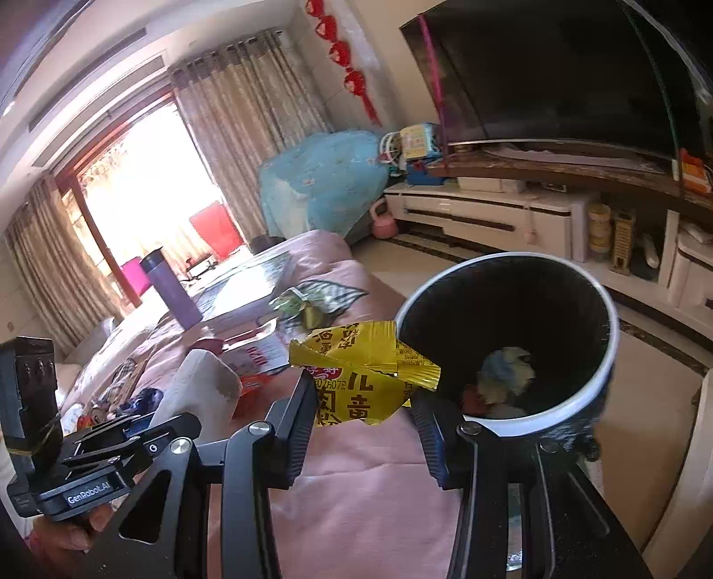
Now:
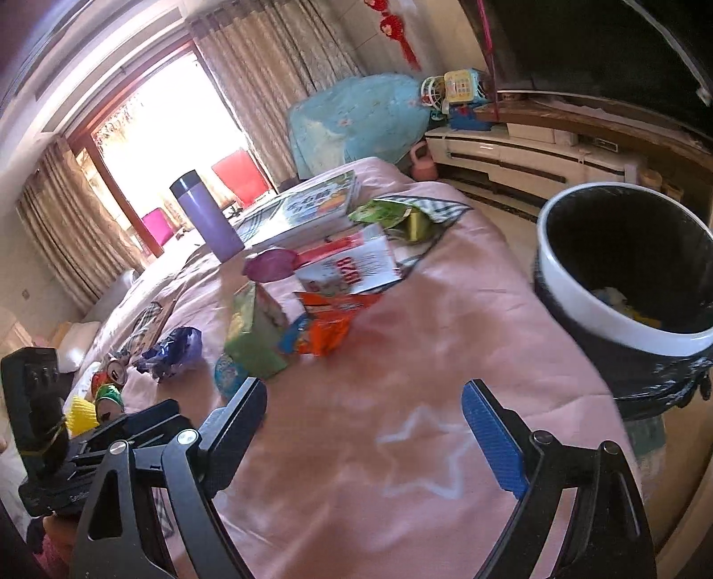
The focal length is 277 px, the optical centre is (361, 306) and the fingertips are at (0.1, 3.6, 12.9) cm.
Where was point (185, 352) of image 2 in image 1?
[150, 409]
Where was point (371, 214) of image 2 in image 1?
[286, 302]
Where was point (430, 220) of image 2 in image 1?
[323, 311]
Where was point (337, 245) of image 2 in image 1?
[250, 334]
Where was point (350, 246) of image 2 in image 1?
[256, 337]
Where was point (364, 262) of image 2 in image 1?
[266, 350]
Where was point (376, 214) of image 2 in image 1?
[289, 303]
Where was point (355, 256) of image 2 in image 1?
[258, 346]
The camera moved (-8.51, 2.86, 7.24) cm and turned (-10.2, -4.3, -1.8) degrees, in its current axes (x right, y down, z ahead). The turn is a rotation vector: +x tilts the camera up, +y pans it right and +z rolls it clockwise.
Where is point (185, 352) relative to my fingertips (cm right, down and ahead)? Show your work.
Match in image 1: (150, 409)
Lens distortion: too large to triangulate
Depth by eye ≈ 26.1 cm
Right of the camera ≈ -19.8 cm
Down from the camera ≈ 5.2 cm
From the fingertips = (right, down, depth) - fingertips = (-19.8, 5.2, 26.1) - (0.1, 3.6, 12.9) = (-19.9, 1.6, 13.2) cm
Between the fingers? no
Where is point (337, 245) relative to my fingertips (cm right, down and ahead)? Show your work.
Match in image 1: (250, 334)
Lens distortion: too large to triangulate
Depth by eye ≈ 22.9 cm
Right of the camera ≈ -2.1 cm
Down from the camera ≈ -5.2 cm
From the fingertips = (right, down, depth) - fingertips = (-2.1, -5.2, 22.9) - (0.1, 3.6, 12.9) = (-2.2, -8.8, 10.0) cm
Between the fingers? no
